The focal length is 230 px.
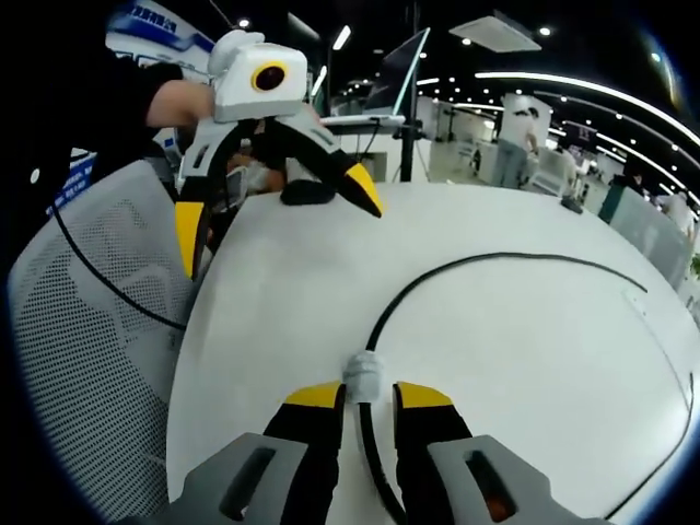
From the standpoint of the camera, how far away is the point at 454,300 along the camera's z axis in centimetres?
19.6

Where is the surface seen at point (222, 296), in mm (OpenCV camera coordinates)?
(-130, 24, 195)

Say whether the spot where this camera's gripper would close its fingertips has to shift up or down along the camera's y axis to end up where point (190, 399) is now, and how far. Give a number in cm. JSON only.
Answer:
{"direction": "down", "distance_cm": 2.6}

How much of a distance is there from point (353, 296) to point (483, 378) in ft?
0.410

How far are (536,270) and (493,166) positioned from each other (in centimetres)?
360.1

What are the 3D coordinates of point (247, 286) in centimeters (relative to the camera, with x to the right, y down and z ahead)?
(-10.7, 1.4, 20.8)

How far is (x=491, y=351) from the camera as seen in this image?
149 mm

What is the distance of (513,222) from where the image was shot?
1.148ft

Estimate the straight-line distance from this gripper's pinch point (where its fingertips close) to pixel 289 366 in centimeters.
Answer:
5.3

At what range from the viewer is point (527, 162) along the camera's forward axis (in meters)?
2.306

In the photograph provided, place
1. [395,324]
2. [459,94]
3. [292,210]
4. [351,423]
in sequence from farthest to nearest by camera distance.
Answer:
[459,94] > [292,210] > [395,324] > [351,423]

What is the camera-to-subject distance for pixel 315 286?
0.689 ft

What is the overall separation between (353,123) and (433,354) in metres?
0.438

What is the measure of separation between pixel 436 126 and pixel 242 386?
6260 millimetres

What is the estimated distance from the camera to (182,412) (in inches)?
3.97

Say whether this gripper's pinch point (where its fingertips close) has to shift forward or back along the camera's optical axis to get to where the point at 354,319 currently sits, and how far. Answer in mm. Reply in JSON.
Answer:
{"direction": "forward", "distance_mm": 53}

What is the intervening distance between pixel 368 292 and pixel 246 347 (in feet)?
0.368

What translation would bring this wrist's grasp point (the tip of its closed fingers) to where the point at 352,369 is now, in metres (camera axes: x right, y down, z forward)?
(-0.007, -0.003, 0.006)

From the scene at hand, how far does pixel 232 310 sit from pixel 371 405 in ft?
0.461

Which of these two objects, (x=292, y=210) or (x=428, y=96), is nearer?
(x=292, y=210)

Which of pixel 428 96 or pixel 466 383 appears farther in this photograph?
pixel 428 96

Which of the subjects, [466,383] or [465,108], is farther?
[465,108]

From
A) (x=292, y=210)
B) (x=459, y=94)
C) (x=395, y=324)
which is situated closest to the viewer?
(x=395, y=324)

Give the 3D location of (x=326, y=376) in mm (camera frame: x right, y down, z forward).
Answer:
(-20, 68, 139)

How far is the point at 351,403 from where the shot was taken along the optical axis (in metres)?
0.124

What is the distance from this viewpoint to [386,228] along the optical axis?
306mm

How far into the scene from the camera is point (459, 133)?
4.464 metres
